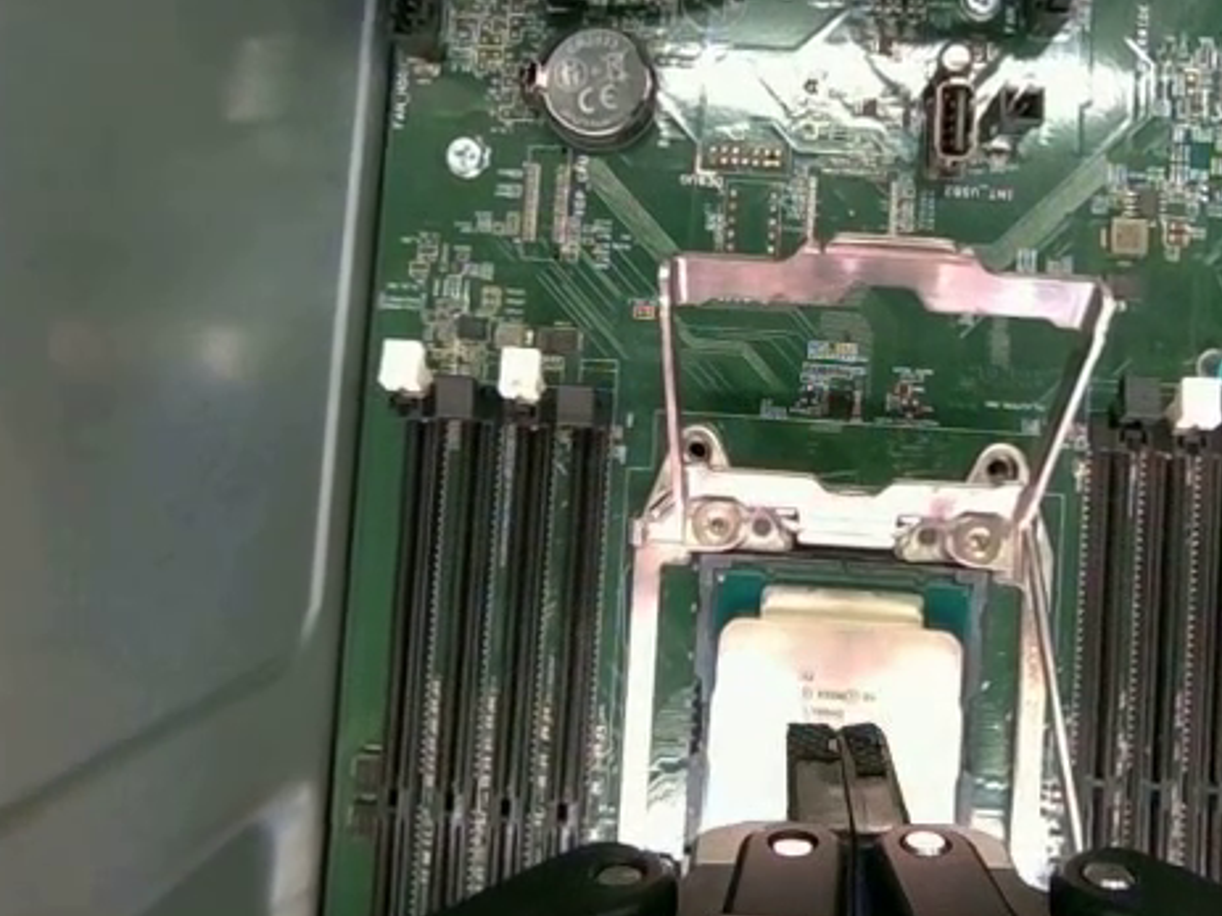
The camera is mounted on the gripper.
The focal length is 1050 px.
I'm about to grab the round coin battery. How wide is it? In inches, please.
0.8
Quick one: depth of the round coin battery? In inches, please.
7.5
